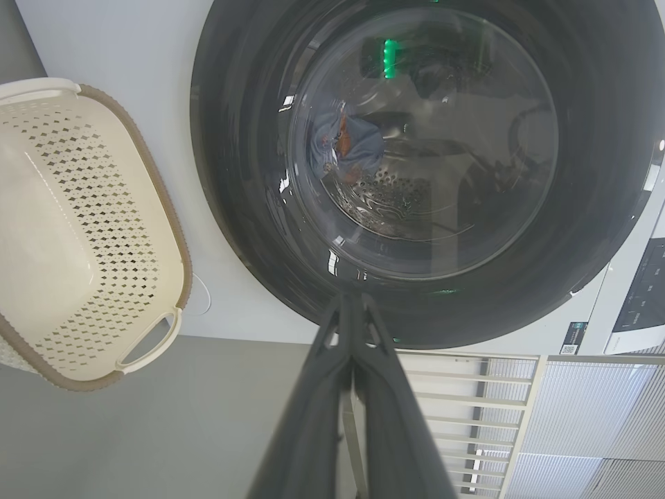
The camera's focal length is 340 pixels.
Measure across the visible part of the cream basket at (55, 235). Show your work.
Physical size ~ 29.2 cm
Endpoints: (55, 77), (55, 384)
Size in pixels = 384 - 77 = 307 px
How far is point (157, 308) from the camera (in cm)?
44.9
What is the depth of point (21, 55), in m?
0.372
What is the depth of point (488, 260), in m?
0.397
